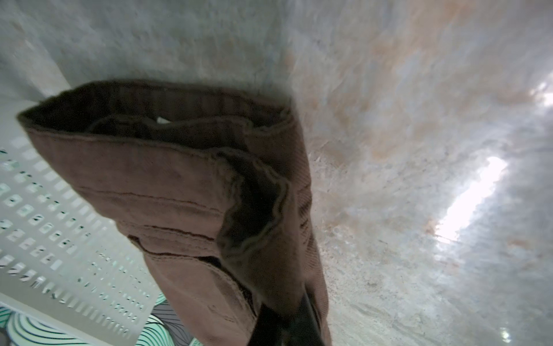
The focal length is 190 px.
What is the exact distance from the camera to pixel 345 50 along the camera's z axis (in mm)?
64

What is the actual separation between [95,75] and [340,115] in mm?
157

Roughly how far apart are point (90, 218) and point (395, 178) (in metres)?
0.278

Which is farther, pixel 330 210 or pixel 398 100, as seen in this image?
pixel 330 210

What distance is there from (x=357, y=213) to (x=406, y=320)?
3.97 inches

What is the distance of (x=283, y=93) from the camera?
0.081 metres

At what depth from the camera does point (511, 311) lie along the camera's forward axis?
0.096 m

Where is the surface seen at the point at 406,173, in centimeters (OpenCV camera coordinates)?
(5.0, 0.1, 7.9)

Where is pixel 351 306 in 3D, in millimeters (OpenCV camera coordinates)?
(56, 104, 159)

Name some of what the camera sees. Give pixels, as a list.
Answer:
- white perforated basket [45,224]
- bunched waistband [179,179]

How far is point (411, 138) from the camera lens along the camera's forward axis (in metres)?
0.071

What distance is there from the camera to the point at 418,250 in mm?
98

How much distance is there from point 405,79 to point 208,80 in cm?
8.1

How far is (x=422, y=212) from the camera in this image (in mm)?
86

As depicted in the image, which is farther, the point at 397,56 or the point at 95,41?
the point at 95,41

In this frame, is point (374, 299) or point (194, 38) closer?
point (194, 38)

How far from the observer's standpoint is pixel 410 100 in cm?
6.4

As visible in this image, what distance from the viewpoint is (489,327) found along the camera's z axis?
4.29 inches
